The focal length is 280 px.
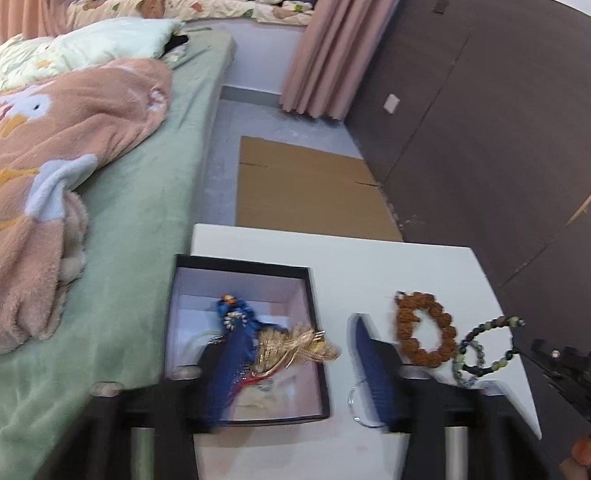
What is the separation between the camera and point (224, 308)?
199 mm

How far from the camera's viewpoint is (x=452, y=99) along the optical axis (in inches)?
33.49

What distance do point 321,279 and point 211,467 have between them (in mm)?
213

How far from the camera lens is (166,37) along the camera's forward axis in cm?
54.6

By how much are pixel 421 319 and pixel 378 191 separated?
1123 mm

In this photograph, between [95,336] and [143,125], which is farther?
[143,125]

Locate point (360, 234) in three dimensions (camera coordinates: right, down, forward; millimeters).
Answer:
(254, -21, 1059)

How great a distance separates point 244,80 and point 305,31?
0.485m

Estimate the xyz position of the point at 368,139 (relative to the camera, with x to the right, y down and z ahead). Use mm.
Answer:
(411, -568, 1441)

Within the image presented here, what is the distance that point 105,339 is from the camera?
7.06 inches

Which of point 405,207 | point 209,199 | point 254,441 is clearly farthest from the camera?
point 405,207

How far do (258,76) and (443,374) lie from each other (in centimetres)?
171.7

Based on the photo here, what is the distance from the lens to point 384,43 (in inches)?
49.38

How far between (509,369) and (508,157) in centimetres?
67.4

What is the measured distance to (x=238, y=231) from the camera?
0.298m

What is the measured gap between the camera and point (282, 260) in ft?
0.956

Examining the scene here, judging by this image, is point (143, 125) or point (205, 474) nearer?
point (205, 474)

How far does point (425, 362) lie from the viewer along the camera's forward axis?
243 millimetres

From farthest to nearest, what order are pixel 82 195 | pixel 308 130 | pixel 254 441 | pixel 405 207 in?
pixel 308 130 > pixel 405 207 > pixel 82 195 > pixel 254 441

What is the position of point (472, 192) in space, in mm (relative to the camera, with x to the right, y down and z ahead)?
(598, -168, 786)

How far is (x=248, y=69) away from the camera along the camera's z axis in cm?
141.2

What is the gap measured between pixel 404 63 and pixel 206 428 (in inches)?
60.68
